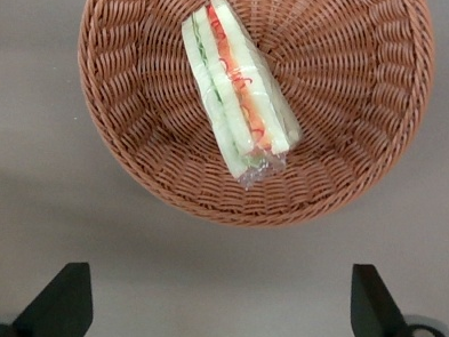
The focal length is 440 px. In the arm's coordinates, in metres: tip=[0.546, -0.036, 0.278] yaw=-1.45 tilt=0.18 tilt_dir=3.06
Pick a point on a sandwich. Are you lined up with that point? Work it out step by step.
Sandwich: at (238, 87)
Going straight down, the gripper lands at: (247, 124)
Error right in the image ≈ -0.007 m
Error up in the image ≈ 0.022 m
Image right, in the arm's axes = (cos(yaw), sin(yaw)) = (cos(-1.45), sin(-1.45)) = (0.121, -0.993)
Image up, in the arm's axes = (-sin(yaw), cos(yaw)) = (0.993, 0.121)
Move = error right × image right + error up × image up = -0.007 × (0.121, -0.993) + 0.022 × (0.993, 0.121) = (0.021, 0.010) m
Goal = tip + move = (0.546, -0.036) + (0.021, 0.010) = (0.567, -0.026) m
Length of the move = √(0.021² + 0.010²) = 0.023 m
Lined up (within 0.02 m)? 0.023 ≥ 0.02, so no
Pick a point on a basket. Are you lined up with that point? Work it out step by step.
Basket: at (369, 42)
Going straight down, the gripper lands at: (247, 124)
Error right in the image ≈ 0.105 m
Error up in the image ≈ 0.042 m
Image right, in the arm's axes = (cos(yaw), sin(yaw)) = (cos(-1.45), sin(-1.45)) = (0.121, -0.993)
Image up, in the arm's axes = (-sin(yaw), cos(yaw)) = (0.993, 0.121)
Move = error right × image right + error up × image up = 0.105 × (0.121, -0.993) + 0.042 × (0.993, 0.121) = (0.054, -0.099) m
Goal = tip + move = (0.546, -0.036) + (0.054, -0.099) = (0.600, -0.135) m
Length of the move = √(0.054² + (-0.099)²) = 0.113 m
Lined up (within 0.02 m)? 0.113 ≥ 0.02, so no
